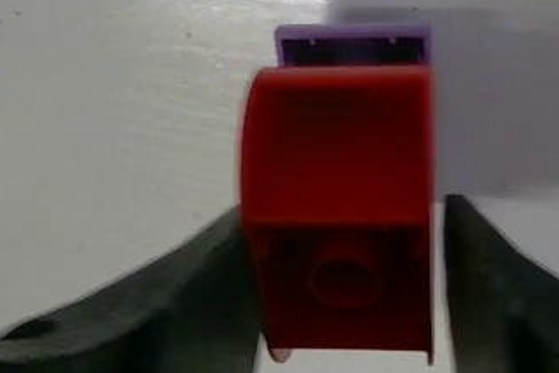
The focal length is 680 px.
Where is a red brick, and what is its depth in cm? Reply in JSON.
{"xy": [340, 173], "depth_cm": 12.6}
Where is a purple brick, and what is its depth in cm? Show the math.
Location: (351, 38)
Edges: (276, 45), (428, 45)
Apparent size = 428 - 276 = 152 px
Real size ~ 3.5 cm
Depth = focal length * real size / apparent size = 680 * 3.5 / 152 = 15.7 cm
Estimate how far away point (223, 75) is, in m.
0.18
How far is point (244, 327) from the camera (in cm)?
12.3
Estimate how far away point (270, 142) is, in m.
0.13
